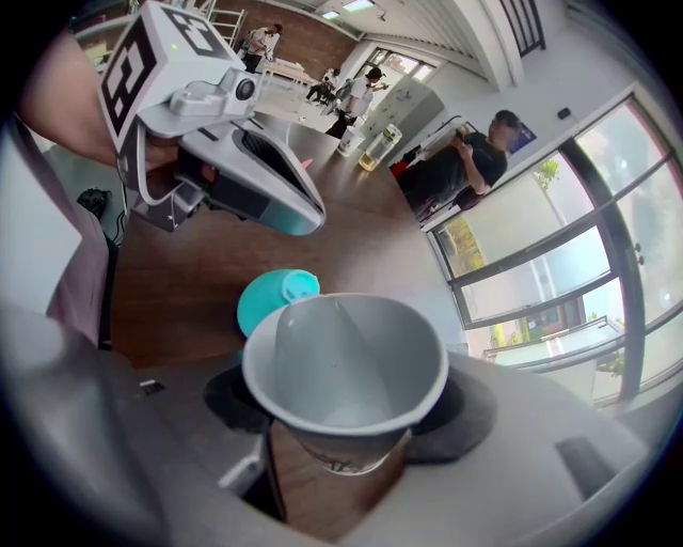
The distance between the lens and the surface at (x=222, y=233) is 21 cm.
From the viewpoint of this photo, the surface at (x=477, y=163) is 77 cm away.
The actual distance between the surface at (x=477, y=163) and the surface at (x=438, y=147) is close to 114 cm.
The distance between the lens and the surface at (x=358, y=221) is 39 cm.
Relative to the camera, the surface at (x=438, y=147) sits at a depth of 154 cm.
